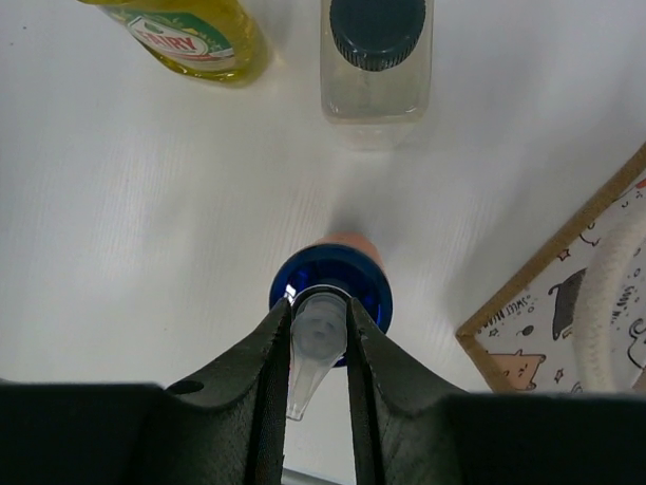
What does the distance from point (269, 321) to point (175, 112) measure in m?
0.277

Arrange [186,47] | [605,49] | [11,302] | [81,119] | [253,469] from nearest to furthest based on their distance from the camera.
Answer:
[253,469]
[186,47]
[605,49]
[81,119]
[11,302]

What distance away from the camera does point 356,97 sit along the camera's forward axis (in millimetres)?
172

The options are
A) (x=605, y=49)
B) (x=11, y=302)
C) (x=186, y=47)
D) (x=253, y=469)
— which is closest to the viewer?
(x=253, y=469)

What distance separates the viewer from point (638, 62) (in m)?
0.303

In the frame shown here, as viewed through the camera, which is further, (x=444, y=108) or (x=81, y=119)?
(x=81, y=119)

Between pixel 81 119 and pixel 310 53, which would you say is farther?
pixel 81 119

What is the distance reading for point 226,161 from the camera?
1.126 ft

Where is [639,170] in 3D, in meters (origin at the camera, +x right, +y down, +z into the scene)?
(0.239, -0.054, 0.306)

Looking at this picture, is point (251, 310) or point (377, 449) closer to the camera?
point (377, 449)

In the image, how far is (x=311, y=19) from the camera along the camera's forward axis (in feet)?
1.054

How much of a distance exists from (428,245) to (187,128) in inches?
8.65

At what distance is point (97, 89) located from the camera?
0.345 metres

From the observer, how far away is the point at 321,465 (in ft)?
1.224

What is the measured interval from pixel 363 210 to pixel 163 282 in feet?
0.608

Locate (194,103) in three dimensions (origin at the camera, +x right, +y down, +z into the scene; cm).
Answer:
(-10.4, -11.3, 33.9)

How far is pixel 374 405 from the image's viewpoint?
0.076 m

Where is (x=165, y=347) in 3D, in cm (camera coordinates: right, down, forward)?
(-14.2, 9.4, 37.2)

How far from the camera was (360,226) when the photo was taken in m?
0.340

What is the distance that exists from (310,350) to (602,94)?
313mm

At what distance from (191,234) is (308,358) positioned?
0.249 m

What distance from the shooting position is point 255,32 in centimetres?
29.1

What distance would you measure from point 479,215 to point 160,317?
0.287 meters
